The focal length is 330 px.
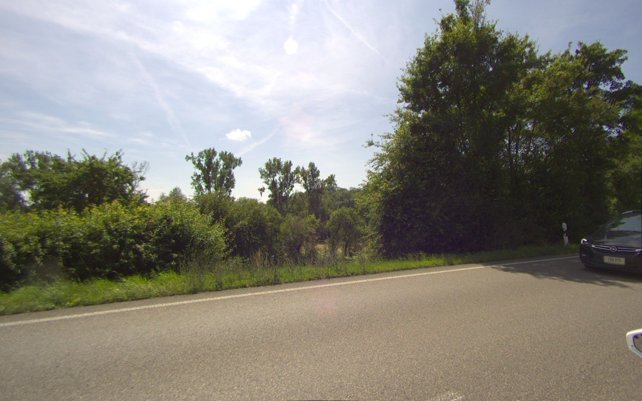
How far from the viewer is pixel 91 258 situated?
668 centimetres

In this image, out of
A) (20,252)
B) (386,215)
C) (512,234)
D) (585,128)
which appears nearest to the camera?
(20,252)

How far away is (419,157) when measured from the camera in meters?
11.7

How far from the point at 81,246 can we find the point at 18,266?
1.01 m

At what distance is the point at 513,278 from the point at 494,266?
128cm

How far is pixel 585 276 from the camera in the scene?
705 centimetres

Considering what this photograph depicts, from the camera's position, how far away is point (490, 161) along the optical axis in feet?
43.7

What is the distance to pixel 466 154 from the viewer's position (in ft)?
42.1

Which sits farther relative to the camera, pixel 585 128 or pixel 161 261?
pixel 585 128

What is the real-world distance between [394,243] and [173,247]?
6.99 metres

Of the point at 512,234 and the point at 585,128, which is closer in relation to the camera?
the point at 512,234

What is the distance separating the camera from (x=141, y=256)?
22.7 ft

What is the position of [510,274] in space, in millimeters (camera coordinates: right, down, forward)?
(4080, 1497, 7169)

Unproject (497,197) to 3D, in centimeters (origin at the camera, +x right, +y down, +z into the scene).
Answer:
(714, -22, 1347)

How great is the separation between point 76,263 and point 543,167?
18557mm

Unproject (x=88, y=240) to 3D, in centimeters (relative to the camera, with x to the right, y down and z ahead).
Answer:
(-474, 73, 665)

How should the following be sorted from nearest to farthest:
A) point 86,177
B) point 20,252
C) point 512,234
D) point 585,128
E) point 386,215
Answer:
point 20,252 < point 386,215 < point 512,234 < point 585,128 < point 86,177

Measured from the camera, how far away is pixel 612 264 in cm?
849

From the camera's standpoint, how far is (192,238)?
7.76 metres

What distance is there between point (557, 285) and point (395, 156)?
6127 millimetres

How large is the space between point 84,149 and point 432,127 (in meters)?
23.0

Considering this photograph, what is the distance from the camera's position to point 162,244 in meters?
7.35

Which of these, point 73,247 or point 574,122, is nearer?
point 73,247
